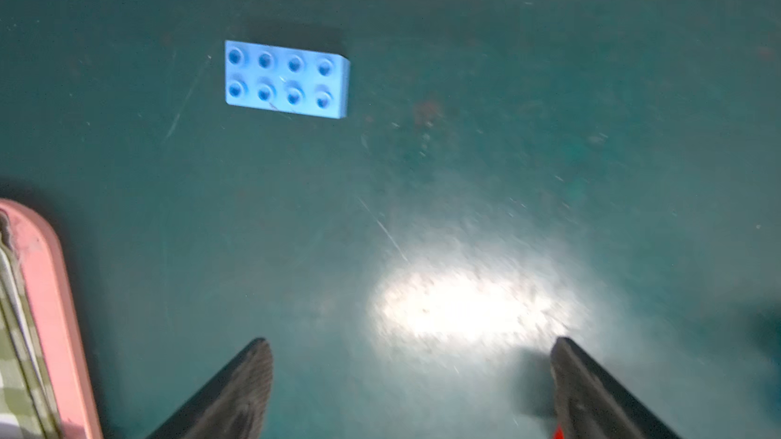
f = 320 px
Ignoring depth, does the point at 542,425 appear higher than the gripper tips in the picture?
No.
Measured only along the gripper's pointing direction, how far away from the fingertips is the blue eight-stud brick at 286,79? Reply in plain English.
It's 118 millimetres.
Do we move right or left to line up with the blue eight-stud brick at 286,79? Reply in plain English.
I'd say left.
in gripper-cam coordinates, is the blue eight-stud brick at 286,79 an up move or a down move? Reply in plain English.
Direction: up.
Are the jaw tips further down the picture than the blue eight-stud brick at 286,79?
Yes.
